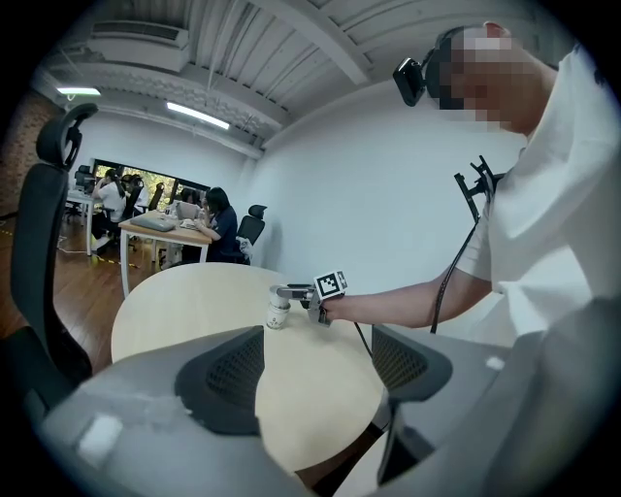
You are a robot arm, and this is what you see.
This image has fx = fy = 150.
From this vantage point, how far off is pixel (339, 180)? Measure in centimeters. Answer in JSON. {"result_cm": 117.0}
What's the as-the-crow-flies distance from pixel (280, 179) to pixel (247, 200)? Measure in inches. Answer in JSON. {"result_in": 53.9}
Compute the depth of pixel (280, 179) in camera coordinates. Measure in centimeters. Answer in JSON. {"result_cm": 194.6}
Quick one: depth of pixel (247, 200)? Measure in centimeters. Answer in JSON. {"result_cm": 292.3}
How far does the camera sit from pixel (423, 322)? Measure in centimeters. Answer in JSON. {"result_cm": 26.4}
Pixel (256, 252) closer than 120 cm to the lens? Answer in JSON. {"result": false}
